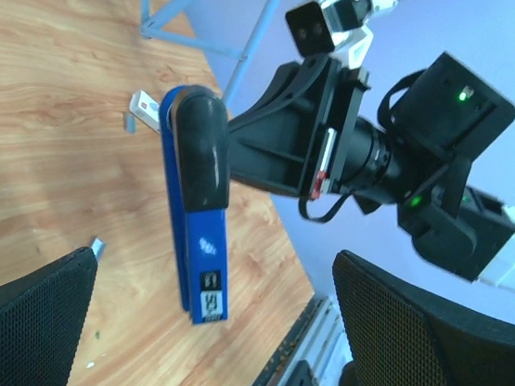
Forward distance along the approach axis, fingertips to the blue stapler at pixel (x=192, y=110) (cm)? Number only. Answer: 8.5
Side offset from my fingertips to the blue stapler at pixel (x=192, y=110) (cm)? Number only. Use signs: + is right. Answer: -1.2
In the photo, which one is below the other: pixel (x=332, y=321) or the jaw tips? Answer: pixel (x=332, y=321)
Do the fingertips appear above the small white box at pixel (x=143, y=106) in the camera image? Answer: no
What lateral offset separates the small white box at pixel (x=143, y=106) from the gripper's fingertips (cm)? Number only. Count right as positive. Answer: -9.4
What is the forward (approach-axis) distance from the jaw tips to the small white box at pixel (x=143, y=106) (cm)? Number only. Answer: 33.2
